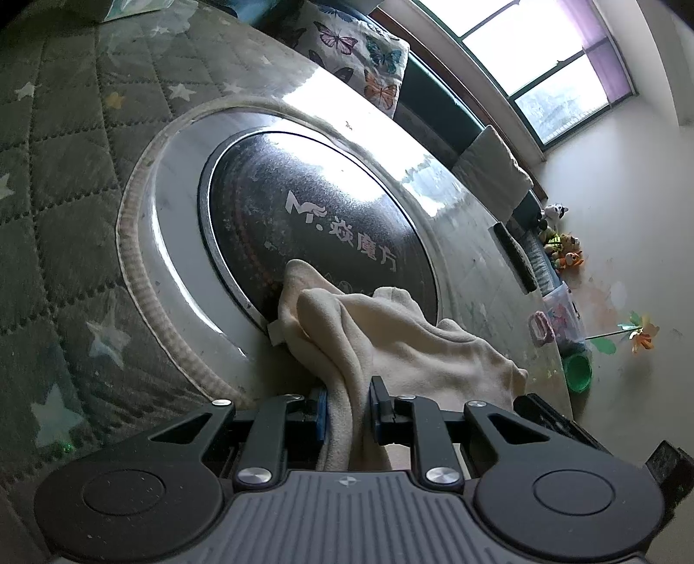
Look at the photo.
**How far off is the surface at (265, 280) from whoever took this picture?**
Approximately 18.2 cm.

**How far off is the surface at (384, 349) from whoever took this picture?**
Approximately 19.3 cm.

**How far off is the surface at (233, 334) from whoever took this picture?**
Approximately 15.3 cm.

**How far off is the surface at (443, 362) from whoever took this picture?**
Approximately 21.8 cm.

